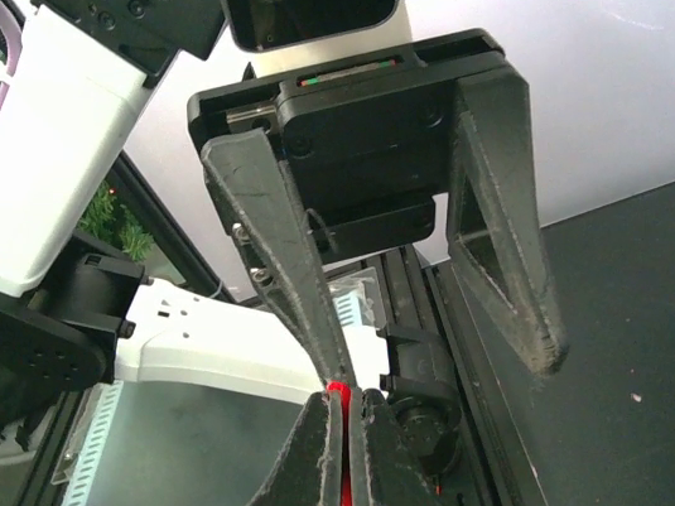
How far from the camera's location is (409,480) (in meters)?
0.06

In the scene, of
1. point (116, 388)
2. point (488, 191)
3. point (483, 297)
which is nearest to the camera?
point (488, 191)

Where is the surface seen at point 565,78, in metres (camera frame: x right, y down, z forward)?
(0.269, -0.205, 0.577)

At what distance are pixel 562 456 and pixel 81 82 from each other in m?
0.46

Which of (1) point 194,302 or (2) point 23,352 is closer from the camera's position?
(2) point 23,352

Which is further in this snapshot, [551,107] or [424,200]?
[551,107]

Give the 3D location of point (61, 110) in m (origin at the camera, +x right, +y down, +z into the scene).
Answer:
(-0.125, -0.064, 0.219)

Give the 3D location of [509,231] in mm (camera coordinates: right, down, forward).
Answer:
(43, -5, 123)

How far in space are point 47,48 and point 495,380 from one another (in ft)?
1.56

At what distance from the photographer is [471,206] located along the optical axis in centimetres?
15.9

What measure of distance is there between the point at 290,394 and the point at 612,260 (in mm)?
410

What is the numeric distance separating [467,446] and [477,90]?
0.41 m

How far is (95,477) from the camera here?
2.024 feet

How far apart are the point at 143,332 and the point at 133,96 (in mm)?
174

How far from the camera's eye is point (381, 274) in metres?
0.69

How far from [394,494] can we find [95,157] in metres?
0.23

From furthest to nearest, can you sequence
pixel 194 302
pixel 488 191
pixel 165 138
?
pixel 165 138, pixel 194 302, pixel 488 191

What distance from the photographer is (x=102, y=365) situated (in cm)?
31.8

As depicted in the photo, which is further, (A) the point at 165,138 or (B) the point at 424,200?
(A) the point at 165,138

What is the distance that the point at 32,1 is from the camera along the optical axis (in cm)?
19.0

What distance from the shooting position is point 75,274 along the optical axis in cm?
33.6

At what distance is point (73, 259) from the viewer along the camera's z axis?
0.34 metres

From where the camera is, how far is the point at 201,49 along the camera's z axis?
19.6 centimetres
